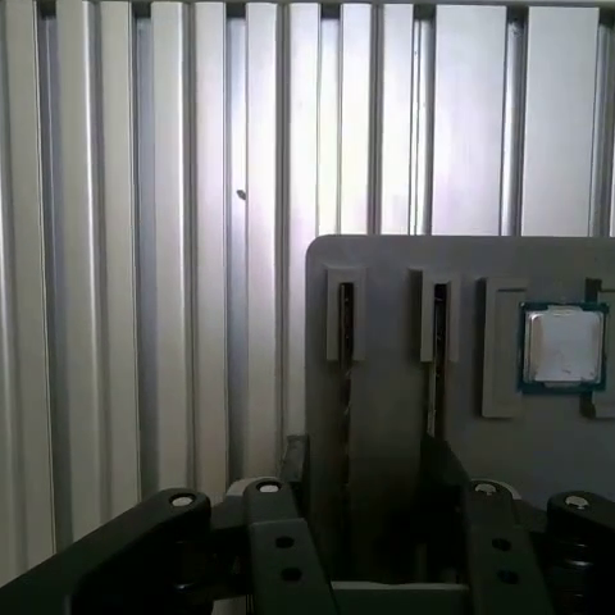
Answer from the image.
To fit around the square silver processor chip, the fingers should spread 3 cm.
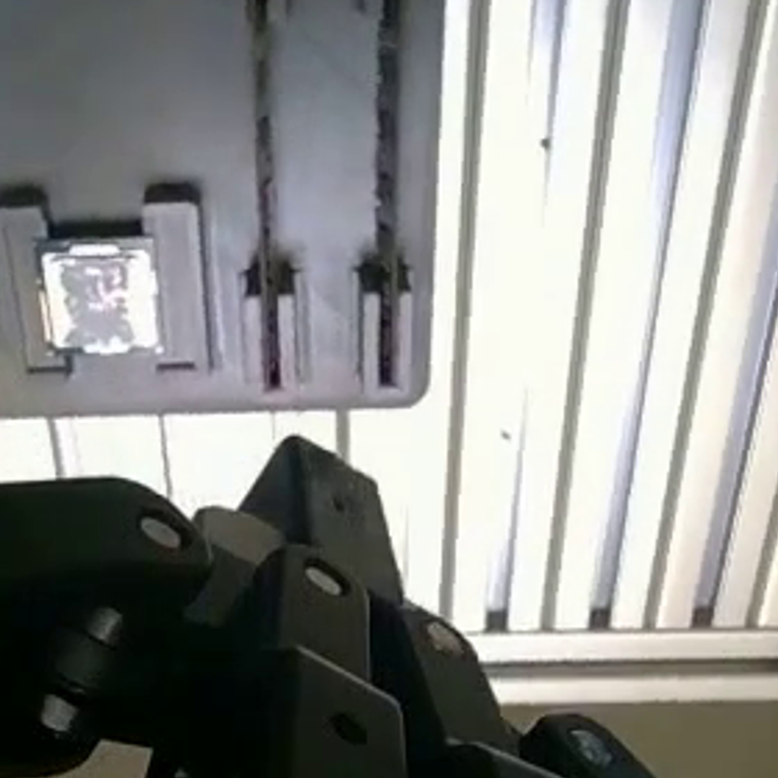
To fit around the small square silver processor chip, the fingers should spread 4 cm.
